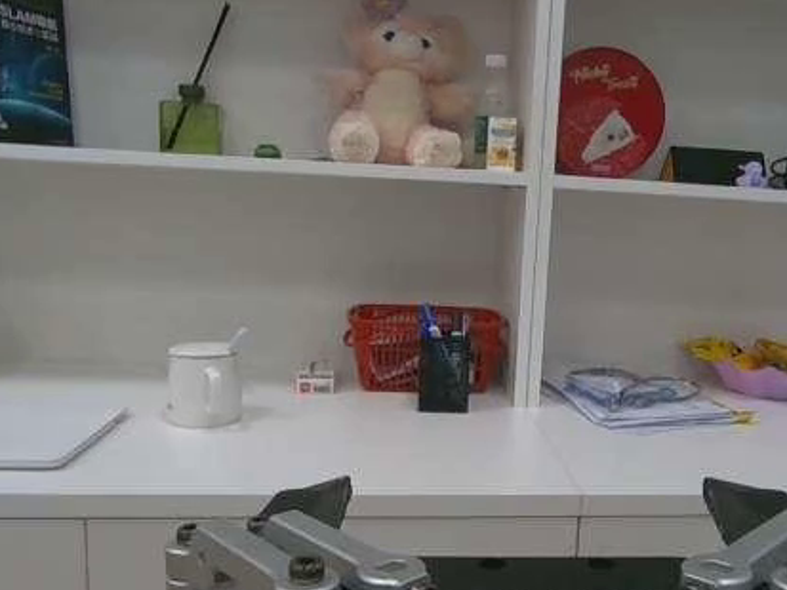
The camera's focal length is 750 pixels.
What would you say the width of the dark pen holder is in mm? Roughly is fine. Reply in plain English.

Something like 70 millimetres.

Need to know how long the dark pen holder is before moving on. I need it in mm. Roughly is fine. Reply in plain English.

Best guess, 108 millimetres.

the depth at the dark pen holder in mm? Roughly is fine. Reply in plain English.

Maybe 1064 millimetres.

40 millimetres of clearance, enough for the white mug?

No.

